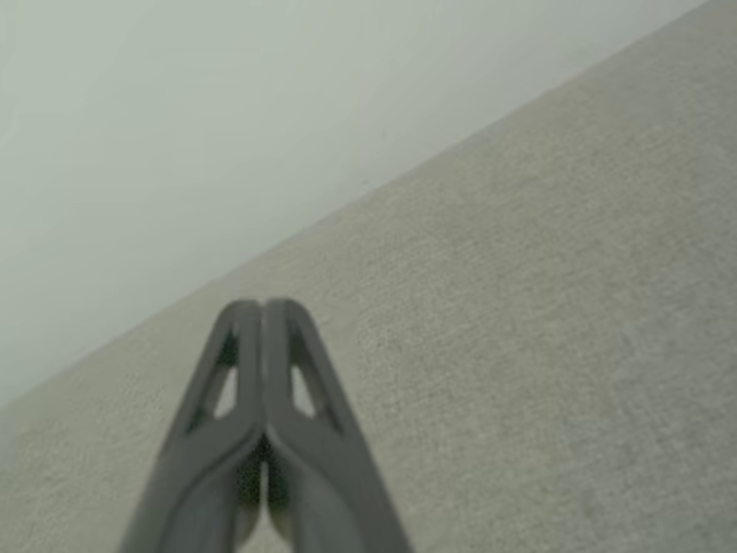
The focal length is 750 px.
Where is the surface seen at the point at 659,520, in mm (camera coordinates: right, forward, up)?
(80, 219, -68)

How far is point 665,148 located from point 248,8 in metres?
0.363

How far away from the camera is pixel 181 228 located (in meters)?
0.690

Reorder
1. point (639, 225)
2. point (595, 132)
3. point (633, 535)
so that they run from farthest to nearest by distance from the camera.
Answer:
1. point (595, 132)
2. point (639, 225)
3. point (633, 535)

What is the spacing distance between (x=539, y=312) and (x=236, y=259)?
44.6 cm

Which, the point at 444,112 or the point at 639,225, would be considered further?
the point at 444,112

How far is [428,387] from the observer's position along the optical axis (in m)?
0.306

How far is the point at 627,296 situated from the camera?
0.287 metres

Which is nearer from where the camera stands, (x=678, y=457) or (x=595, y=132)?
(x=678, y=457)

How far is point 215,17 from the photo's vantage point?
584 millimetres

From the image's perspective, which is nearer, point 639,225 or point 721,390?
point 721,390

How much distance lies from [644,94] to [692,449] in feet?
0.721

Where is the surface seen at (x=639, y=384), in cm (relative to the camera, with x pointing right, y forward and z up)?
(8.7, 25.5, -3.5)

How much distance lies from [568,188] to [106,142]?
0.437 meters

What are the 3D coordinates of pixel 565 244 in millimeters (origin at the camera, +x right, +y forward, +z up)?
(82, 328, 14)

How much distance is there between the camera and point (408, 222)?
0.425m

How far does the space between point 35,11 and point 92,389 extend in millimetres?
317

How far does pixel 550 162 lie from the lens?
0.391 metres

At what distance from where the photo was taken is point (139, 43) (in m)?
0.593

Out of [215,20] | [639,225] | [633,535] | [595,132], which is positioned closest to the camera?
[633,535]

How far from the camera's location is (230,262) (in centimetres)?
70.7

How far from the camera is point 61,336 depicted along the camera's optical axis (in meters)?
0.760

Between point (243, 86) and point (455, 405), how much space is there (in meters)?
0.412
